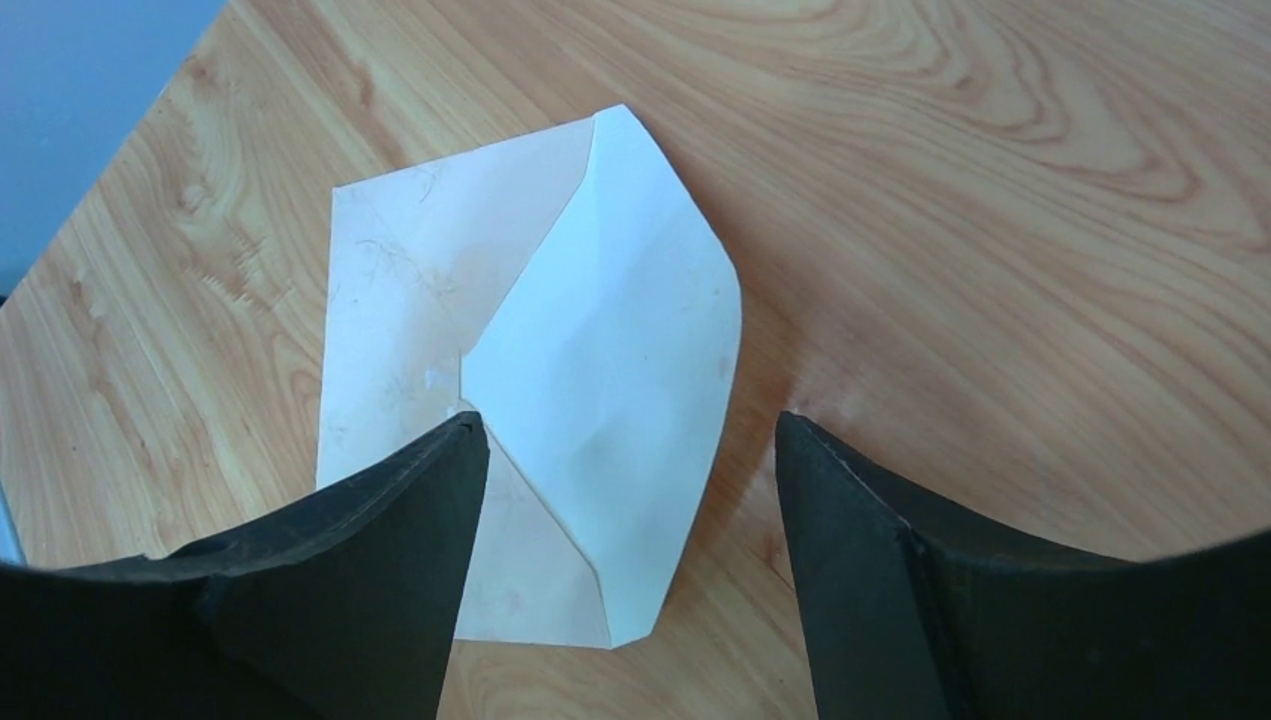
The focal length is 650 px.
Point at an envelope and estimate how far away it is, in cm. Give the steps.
Location: (535, 293)
Opposite edges: (514, 640), (544, 131)
Size in the image = sqrt((544 - 514)^2 + (640 - 131)^2) = 510 px
Physical size: about 16.0 cm
Distance from the camera = focal length * physical size / size in the image = 650 * 16.0 / 510 = 20.4 cm
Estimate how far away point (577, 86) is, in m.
0.213
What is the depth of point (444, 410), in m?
0.211
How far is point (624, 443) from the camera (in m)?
0.184
